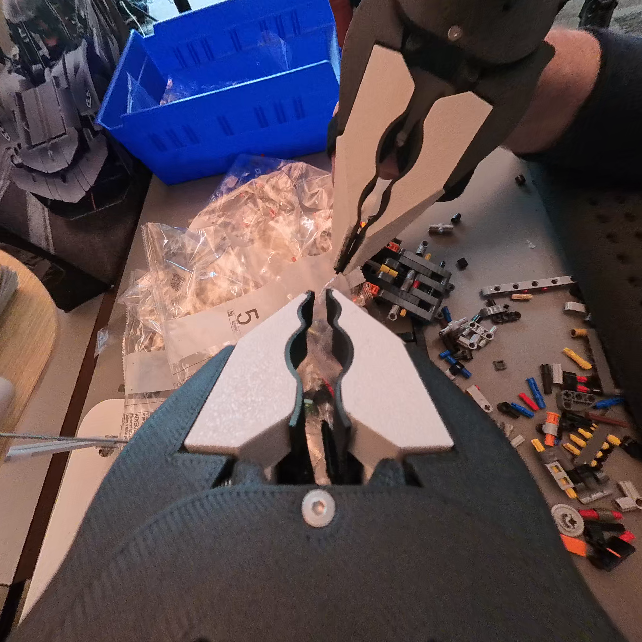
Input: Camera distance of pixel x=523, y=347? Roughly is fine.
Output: about 24 centimeters
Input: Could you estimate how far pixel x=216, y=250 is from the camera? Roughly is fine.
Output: about 28 centimeters
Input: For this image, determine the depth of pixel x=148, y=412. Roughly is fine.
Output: about 25 centimeters
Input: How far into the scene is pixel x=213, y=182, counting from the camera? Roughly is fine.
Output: about 39 centimeters
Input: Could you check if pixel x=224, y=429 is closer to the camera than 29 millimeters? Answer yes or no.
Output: no
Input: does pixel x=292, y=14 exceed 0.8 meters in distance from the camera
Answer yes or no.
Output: no
